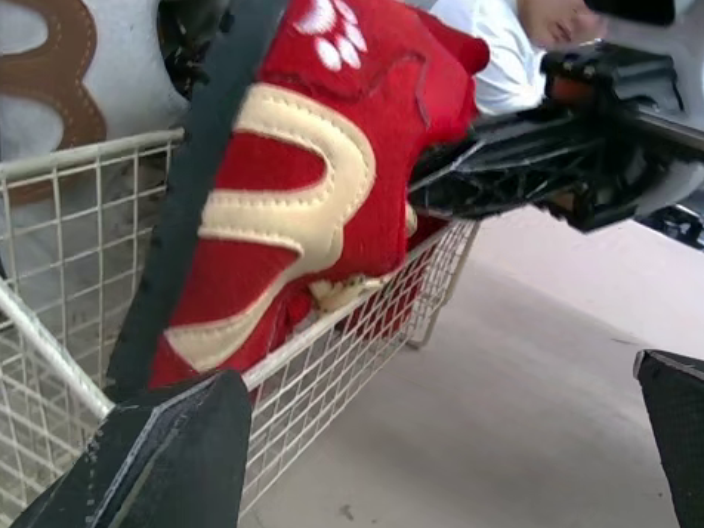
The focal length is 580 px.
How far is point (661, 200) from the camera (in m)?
0.23
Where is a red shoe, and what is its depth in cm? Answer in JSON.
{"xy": [298, 213], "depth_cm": 13.6}
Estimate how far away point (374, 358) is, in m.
0.32
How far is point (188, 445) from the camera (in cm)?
7.0
